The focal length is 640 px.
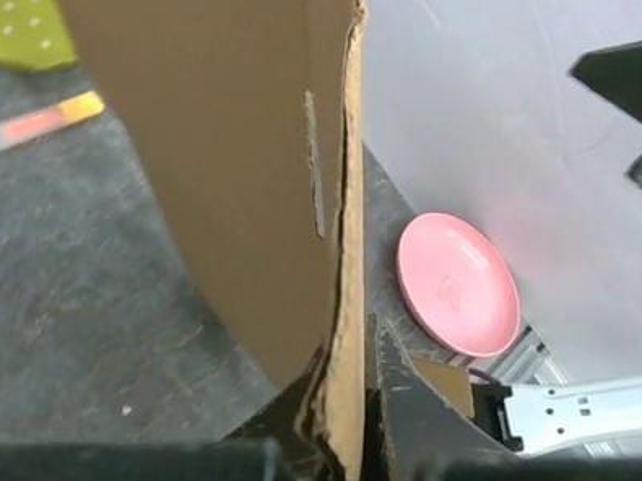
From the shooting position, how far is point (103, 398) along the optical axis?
1.735ft

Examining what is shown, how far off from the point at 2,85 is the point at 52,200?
0.127 m

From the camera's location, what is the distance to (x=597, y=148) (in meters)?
0.708

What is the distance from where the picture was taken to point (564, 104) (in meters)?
0.713

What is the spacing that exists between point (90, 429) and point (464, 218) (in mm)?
545

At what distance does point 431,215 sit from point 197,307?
349 millimetres

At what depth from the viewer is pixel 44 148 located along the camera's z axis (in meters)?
0.611

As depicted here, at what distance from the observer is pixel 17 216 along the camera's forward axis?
56.6 cm

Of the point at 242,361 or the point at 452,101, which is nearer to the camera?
the point at 242,361

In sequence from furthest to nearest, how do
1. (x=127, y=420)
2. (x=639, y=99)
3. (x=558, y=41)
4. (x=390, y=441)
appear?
(x=558, y=41)
(x=127, y=420)
(x=639, y=99)
(x=390, y=441)

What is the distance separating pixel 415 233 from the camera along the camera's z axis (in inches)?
31.59

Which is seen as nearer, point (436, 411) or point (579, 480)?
point (579, 480)

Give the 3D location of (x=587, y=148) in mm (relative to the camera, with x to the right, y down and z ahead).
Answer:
(308, -106, 715)

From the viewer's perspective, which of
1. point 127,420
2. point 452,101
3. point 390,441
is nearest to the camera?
point 390,441

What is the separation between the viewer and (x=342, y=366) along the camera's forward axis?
0.104m

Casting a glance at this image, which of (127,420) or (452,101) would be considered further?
(452,101)

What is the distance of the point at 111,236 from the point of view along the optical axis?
0.604m

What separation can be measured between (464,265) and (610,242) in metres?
0.186

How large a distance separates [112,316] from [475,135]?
0.485 m

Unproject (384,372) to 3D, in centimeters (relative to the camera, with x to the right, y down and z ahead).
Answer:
(1.1, 2.2, 10.6)

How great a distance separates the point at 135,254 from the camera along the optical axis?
0.609 meters

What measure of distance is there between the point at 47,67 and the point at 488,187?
20.64 inches

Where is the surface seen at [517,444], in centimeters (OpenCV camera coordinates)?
(16.6, 17.3, 52.5)
